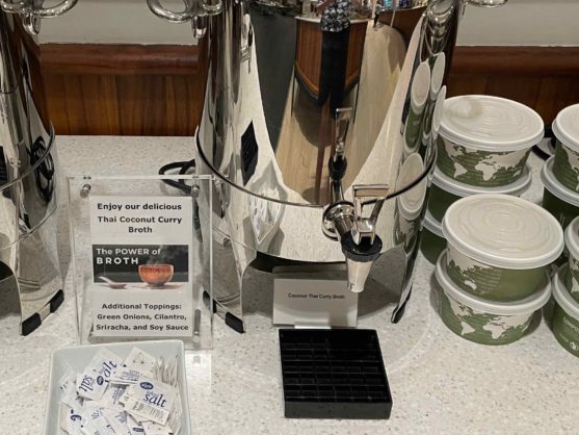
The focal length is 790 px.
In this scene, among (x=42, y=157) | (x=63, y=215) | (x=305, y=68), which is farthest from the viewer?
(x=63, y=215)

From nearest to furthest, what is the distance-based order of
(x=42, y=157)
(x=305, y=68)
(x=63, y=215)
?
(x=305, y=68), (x=42, y=157), (x=63, y=215)

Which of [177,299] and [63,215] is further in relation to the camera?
[63,215]

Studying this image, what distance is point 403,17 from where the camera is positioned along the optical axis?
26.1 inches

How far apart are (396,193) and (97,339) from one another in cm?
34

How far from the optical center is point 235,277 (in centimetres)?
83

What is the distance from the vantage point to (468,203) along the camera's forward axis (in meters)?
0.86

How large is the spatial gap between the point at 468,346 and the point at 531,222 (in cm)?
14

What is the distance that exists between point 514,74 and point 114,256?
0.64 m

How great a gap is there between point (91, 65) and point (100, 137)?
12 centimetres

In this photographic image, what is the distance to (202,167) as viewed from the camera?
32.6 inches

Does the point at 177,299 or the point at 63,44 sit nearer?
the point at 177,299

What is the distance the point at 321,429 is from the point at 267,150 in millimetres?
269

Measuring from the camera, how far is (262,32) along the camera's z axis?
671mm

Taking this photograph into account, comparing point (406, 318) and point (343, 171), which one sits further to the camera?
point (406, 318)

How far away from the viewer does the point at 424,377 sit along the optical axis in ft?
2.71

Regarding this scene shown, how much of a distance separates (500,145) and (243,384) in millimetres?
374

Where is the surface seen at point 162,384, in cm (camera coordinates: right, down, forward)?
(-12, 16, 74)

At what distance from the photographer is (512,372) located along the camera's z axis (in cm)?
84

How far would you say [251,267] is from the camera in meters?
0.95

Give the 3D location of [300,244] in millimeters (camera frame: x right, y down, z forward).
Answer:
(10, 25, 771)

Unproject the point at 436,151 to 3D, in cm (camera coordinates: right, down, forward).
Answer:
(15, -7, 85)

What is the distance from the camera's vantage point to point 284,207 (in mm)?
755
